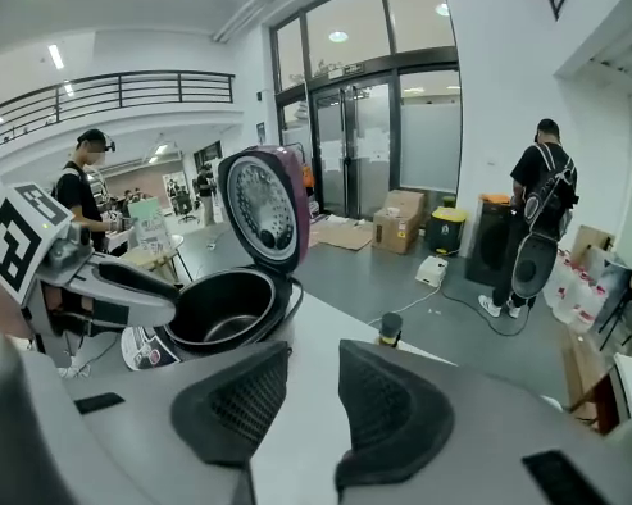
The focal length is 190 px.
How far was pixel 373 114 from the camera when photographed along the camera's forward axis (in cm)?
255.7

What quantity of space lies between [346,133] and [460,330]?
3.18 metres

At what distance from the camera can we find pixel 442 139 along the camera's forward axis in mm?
2135

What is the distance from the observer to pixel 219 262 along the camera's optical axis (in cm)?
259.7

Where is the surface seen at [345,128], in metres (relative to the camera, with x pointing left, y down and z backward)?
(-0.503, -2.093, -2.911)

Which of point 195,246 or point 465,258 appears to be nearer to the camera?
point 465,258

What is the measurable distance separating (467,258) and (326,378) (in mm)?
2484

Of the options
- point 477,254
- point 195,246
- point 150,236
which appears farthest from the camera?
point 195,246

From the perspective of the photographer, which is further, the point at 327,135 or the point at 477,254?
the point at 327,135

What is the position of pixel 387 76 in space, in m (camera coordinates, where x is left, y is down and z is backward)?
(-1.068, -2.589, -2.135)

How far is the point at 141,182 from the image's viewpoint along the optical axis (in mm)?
4869

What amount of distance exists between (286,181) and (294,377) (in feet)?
1.37

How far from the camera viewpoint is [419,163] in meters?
2.50

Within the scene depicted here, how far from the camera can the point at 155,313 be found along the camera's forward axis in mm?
139

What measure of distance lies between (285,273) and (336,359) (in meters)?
0.25

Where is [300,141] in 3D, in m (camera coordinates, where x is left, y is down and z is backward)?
(0.313, -2.256, -3.594)

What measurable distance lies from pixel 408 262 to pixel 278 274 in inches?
82.71

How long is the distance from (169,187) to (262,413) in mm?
7747

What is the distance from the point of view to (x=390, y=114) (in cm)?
239.8

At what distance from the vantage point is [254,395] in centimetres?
7.8

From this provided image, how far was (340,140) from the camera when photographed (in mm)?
3077

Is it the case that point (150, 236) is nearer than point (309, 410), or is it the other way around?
point (309, 410)

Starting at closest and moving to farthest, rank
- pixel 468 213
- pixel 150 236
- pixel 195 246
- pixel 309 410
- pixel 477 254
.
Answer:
pixel 309 410 → pixel 150 236 → pixel 477 254 → pixel 468 213 → pixel 195 246
